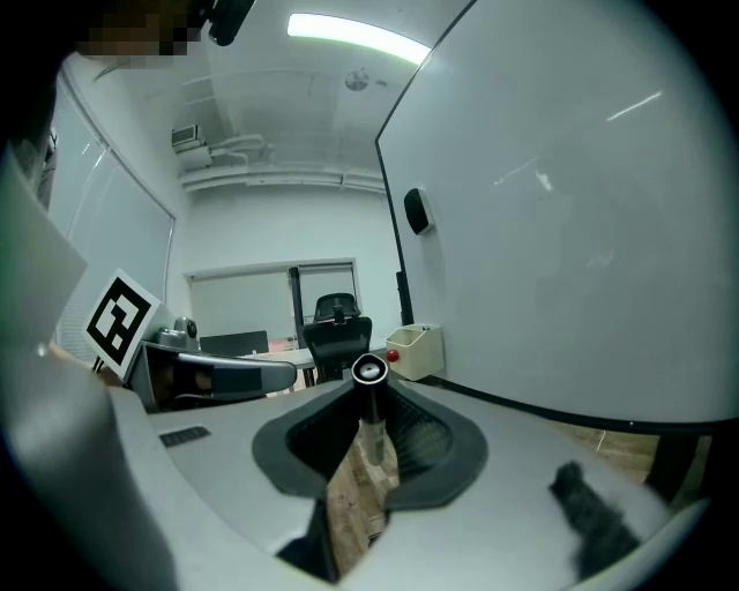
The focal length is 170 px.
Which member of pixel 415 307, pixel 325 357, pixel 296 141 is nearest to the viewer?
pixel 415 307

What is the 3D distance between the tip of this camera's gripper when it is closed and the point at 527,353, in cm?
27.9

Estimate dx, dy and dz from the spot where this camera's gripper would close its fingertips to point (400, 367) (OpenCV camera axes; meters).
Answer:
(0.071, 0.119, 0.295)

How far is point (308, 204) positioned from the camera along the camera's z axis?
218.2 centimetres

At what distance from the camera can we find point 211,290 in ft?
5.644

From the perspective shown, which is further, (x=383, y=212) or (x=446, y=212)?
(x=383, y=212)

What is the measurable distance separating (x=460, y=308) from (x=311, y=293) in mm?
2131

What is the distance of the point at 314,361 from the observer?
126.6 centimetres

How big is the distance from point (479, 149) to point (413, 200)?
184mm

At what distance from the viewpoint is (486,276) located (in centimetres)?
28.1

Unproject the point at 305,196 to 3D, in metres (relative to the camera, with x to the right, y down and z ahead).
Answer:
(-0.963, -1.409, 2.169)

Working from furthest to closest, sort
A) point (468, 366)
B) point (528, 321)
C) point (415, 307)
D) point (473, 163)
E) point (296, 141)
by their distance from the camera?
1. point (296, 141)
2. point (415, 307)
3. point (468, 366)
4. point (473, 163)
5. point (528, 321)

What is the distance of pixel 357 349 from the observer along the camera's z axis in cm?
136.0

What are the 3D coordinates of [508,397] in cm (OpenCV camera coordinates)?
(24.6, 18.4, 24.4)

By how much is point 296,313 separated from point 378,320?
1.090m

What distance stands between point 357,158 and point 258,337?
8.725ft

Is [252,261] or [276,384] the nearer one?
[276,384]

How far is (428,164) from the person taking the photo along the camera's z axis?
360 millimetres

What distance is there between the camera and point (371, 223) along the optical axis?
250.3 centimetres

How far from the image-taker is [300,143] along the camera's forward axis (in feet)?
5.714

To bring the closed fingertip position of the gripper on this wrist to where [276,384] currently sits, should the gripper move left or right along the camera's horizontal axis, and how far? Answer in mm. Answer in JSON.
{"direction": "left", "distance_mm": 78}

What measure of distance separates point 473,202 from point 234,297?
2.481 m

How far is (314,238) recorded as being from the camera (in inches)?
86.10

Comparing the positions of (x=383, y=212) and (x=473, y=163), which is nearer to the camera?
(x=473, y=163)

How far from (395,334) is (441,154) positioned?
467mm

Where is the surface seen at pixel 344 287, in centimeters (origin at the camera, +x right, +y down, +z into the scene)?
(-40.3, -12.0, 238.9)

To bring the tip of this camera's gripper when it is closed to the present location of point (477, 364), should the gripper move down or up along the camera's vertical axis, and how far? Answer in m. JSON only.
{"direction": "down", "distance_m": 0.085}
